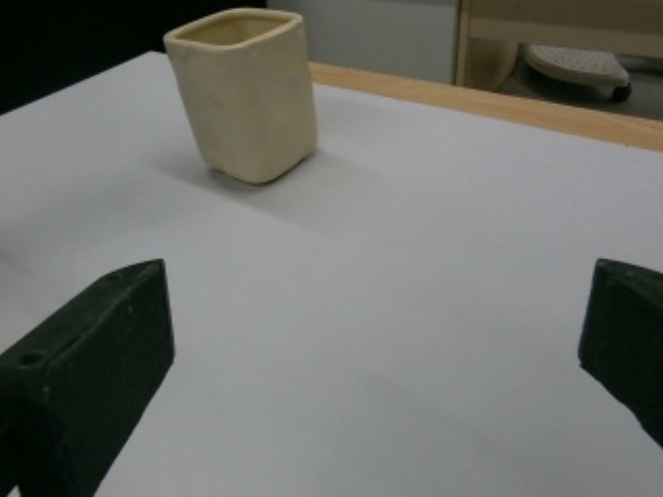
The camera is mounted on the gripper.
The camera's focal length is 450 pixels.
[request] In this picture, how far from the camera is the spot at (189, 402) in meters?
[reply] 0.219 m.
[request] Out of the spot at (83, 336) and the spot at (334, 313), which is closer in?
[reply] The spot at (83, 336).
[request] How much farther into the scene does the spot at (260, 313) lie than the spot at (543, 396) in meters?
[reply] 0.053 m.
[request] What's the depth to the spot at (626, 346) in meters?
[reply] 0.082 m.
